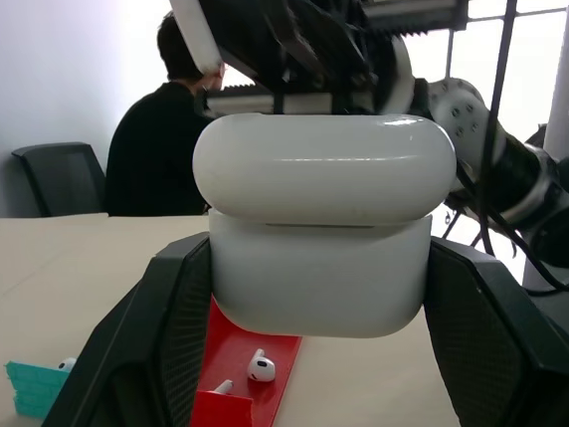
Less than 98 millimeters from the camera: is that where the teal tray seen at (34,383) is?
no

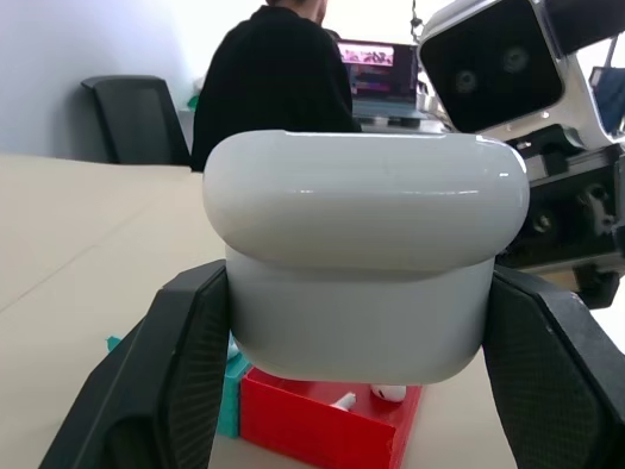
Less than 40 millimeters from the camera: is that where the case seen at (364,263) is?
no

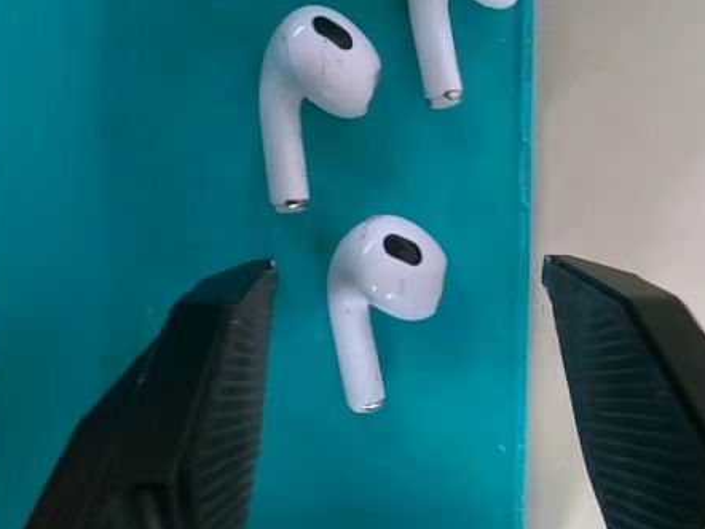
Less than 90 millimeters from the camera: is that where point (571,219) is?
no

